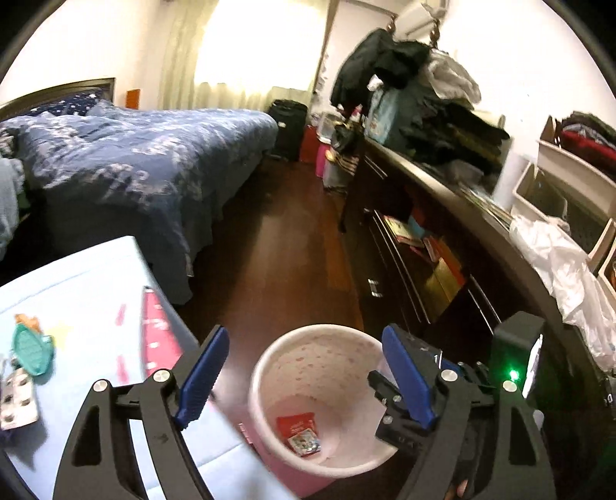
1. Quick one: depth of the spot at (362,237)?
Depth: 1045 mm.
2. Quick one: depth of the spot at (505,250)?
Depth: 286 mm.
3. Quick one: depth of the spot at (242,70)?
Depth: 2105 mm.
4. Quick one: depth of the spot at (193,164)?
Depth: 517 mm.
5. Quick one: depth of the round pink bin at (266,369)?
Depth: 280 mm.
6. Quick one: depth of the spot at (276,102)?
Depth: 2205 mm.
